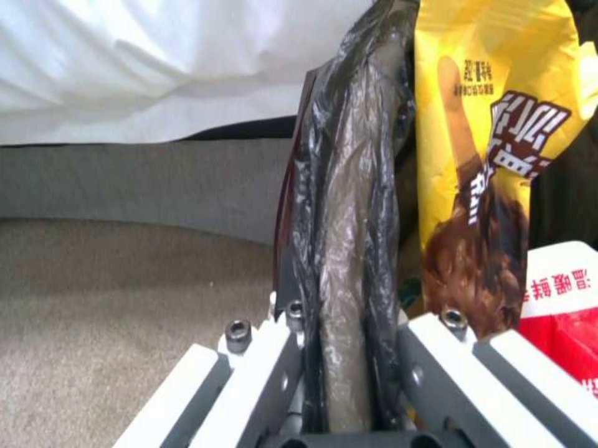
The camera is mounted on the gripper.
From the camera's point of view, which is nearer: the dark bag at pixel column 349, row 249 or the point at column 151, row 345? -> the dark bag at pixel column 349, row 249
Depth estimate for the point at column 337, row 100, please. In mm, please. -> 123 mm
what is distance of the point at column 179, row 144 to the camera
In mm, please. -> 453 mm
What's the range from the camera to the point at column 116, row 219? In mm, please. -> 556 mm
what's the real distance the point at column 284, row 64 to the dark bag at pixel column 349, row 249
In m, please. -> 0.220 m
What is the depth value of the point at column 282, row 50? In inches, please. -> 11.0 in
